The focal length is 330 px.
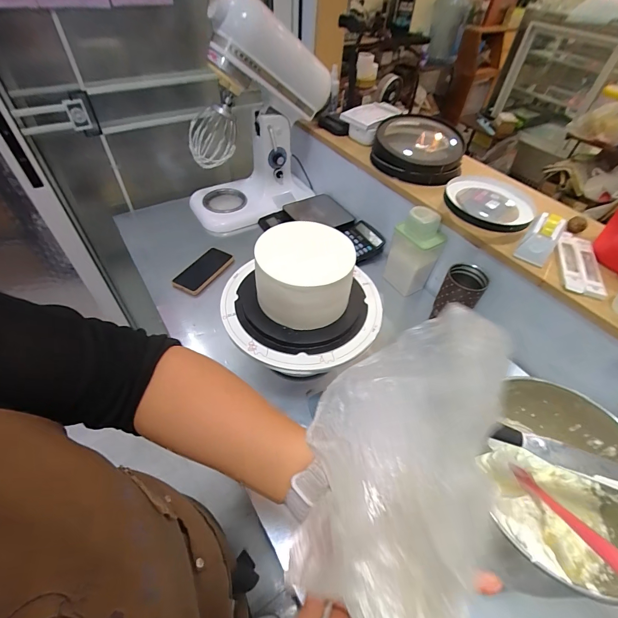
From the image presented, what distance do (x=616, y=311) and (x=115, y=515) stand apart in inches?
29.30

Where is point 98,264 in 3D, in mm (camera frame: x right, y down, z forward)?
(-750, -157, 1176)

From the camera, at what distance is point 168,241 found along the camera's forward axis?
1076 mm

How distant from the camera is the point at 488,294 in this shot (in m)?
0.68

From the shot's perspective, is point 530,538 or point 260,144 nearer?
point 530,538

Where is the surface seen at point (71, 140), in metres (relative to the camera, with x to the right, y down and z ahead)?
(-0.821, -0.581, 1.144)

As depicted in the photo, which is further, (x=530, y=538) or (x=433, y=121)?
(x=433, y=121)

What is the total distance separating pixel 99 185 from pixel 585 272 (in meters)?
1.55

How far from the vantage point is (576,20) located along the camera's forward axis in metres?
1.90

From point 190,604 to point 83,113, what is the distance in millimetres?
1122

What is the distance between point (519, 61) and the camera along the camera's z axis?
209.9 cm

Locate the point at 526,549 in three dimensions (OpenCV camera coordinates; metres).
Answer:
(0.208, 0.230, 0.316)

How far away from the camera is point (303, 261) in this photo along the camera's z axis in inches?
22.85

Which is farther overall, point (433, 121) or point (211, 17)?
point (433, 121)

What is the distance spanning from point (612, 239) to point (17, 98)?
141.1 cm

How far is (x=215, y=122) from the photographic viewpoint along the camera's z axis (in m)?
0.91

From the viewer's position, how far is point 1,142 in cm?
85.6

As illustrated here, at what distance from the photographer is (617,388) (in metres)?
0.56

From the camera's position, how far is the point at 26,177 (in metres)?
0.92

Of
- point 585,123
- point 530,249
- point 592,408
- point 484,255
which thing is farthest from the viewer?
point 585,123

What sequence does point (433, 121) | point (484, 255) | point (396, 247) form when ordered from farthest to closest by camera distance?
point (433, 121) > point (396, 247) > point (484, 255)

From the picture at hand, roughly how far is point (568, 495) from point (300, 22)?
1.07 m

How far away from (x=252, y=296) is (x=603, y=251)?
2.213 ft
